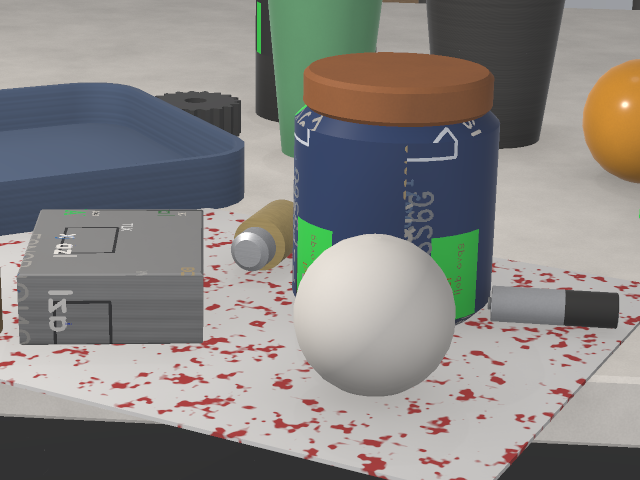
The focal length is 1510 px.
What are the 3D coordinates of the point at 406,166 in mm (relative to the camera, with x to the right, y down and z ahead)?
(32, -27, 564)

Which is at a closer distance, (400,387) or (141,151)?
(400,387)

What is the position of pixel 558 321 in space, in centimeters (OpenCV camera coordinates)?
(9.4, 3.2, 59.7)

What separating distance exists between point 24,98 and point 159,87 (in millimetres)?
155

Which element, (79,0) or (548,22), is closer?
(548,22)

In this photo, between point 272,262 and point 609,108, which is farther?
point 609,108

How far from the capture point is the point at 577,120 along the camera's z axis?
3.139ft

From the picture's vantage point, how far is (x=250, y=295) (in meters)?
0.63

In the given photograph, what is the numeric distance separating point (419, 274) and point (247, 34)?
74.8 cm

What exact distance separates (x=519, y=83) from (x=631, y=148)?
10.6 cm

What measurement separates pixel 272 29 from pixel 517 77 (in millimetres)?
144

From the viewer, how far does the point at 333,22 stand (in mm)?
816

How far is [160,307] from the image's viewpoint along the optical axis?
1.871 ft

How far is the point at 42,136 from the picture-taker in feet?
2.88

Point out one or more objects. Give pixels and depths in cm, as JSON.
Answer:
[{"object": "plug", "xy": [264, 237], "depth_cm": 64.5}, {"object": "jar", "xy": [399, 162], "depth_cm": 56.3}]

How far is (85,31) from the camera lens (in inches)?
48.37

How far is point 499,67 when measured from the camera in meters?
0.86

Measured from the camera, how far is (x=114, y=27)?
1.25 m
